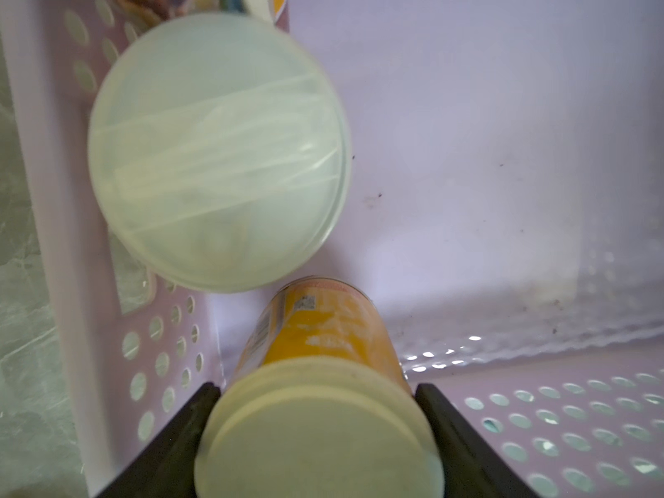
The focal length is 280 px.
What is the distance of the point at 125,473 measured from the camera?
0.058 m

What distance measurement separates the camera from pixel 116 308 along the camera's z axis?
94mm

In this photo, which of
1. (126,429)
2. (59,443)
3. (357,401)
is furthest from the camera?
(59,443)

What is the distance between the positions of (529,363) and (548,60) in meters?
0.175

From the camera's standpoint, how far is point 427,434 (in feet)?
0.242

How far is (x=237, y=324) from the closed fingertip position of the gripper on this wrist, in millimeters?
87

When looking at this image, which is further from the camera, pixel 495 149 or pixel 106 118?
pixel 495 149

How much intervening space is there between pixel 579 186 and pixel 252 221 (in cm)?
20.4

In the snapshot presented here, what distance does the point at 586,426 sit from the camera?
0.150m

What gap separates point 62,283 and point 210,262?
0.046 meters

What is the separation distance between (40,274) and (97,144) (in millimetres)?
143

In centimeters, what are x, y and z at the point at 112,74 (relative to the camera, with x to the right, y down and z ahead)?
(-5.9, -4.4, 6.9)

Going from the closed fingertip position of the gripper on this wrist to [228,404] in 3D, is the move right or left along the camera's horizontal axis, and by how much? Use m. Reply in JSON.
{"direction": "left", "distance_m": 0.018}

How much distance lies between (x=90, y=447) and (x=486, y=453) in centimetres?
11.5

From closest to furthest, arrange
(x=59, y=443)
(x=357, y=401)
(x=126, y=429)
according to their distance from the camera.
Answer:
(x=357, y=401) < (x=126, y=429) < (x=59, y=443)

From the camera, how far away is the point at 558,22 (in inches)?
6.67

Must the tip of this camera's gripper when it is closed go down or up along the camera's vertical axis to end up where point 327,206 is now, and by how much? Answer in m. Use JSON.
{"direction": "up", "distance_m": 0.060}

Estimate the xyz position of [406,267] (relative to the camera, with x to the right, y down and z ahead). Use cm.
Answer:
(4.5, 1.1, 17.5)

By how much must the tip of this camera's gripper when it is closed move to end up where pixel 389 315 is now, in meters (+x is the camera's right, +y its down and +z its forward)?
(0.042, -0.010, 0.081)

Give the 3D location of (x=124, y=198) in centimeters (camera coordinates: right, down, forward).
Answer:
(-5.9, -1.3, 7.5)

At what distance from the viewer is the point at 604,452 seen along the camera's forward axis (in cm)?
13.7

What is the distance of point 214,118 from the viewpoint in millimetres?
74

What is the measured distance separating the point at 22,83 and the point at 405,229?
17.0 cm

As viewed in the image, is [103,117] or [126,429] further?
[126,429]

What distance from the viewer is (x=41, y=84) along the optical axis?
0.073 meters

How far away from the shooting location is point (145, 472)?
0.060 metres

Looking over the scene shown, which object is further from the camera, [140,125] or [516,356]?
[516,356]
